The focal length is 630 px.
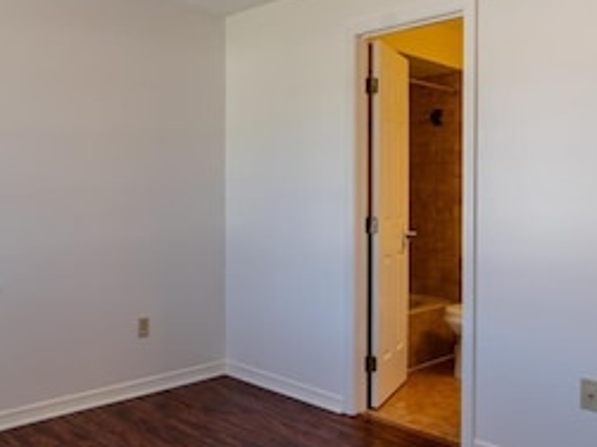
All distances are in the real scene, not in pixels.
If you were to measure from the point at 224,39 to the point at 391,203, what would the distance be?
160 centimetres

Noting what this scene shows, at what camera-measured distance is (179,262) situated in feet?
13.1

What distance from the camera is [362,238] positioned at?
3.62m

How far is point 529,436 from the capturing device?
295 centimetres

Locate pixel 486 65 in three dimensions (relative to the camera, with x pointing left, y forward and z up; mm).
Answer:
(-838, 3004, 730)

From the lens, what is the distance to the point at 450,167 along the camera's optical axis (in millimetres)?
5202

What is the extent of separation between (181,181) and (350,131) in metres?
1.15

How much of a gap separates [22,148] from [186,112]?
114 cm

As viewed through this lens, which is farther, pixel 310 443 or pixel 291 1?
pixel 291 1

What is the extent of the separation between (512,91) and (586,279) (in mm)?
868

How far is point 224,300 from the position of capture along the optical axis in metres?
4.27

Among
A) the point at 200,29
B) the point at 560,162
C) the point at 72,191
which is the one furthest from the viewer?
the point at 200,29

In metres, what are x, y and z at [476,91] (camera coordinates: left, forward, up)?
(-0.80, 3.04, 0.62)

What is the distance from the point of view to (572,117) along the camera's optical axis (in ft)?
9.13

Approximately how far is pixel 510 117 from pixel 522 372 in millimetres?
1139

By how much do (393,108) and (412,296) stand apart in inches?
74.5

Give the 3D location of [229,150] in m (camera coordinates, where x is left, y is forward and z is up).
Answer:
(0.49, 4.23, 0.49)

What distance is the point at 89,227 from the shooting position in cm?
350

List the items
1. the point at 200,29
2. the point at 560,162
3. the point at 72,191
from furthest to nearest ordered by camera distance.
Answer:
the point at 200,29 > the point at 72,191 > the point at 560,162

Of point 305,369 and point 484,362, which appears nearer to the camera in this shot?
point 484,362

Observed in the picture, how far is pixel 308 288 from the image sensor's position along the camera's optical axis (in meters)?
3.81

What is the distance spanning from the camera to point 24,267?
3.23 meters

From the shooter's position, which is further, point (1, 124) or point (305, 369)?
point (305, 369)
